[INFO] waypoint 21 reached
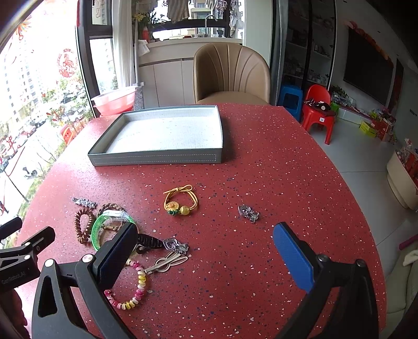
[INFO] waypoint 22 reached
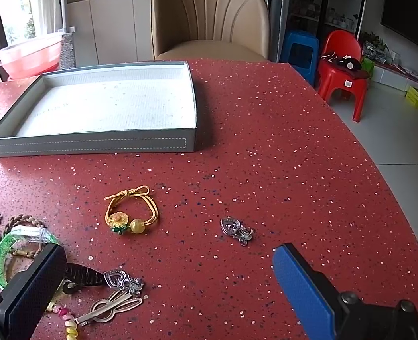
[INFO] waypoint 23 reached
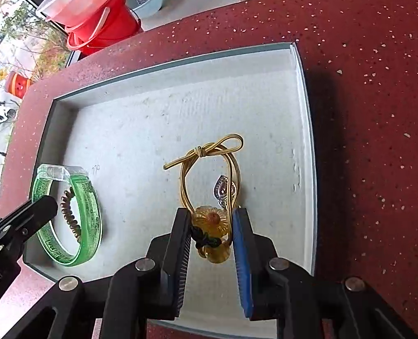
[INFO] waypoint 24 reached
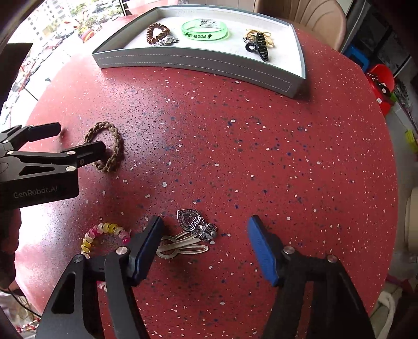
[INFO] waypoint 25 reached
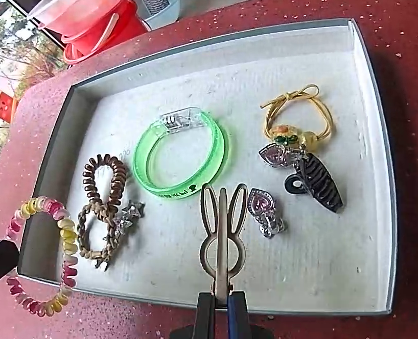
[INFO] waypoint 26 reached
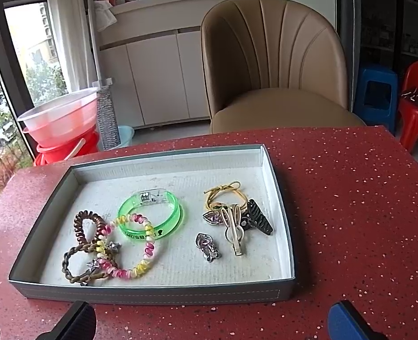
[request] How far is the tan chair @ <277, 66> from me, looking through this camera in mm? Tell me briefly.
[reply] 1013 mm from the camera.
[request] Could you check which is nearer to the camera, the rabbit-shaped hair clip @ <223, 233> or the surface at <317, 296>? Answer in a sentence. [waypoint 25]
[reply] That's the rabbit-shaped hair clip @ <223, 233>.
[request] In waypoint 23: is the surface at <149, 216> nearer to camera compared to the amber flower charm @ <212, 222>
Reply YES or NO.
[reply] NO
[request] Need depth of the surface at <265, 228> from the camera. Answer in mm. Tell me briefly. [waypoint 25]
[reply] Maybe 193 mm.
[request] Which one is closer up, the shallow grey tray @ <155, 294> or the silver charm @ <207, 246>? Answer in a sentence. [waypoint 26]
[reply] The shallow grey tray sits closer.
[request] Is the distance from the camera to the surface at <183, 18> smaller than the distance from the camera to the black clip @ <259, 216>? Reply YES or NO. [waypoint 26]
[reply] NO
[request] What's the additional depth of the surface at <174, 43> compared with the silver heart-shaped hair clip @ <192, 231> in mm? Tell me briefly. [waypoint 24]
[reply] Something like 57 mm.
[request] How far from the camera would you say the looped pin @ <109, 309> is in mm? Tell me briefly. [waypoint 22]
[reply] 158 mm, roughly.
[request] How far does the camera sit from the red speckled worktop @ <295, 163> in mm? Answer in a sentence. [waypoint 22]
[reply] The camera is 304 mm from the red speckled worktop @ <295, 163>.
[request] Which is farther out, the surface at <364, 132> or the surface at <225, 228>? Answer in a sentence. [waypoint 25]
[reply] That would be the surface at <364, 132>.
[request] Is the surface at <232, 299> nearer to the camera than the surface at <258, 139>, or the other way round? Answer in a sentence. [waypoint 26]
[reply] The surface at <232, 299> is closest.
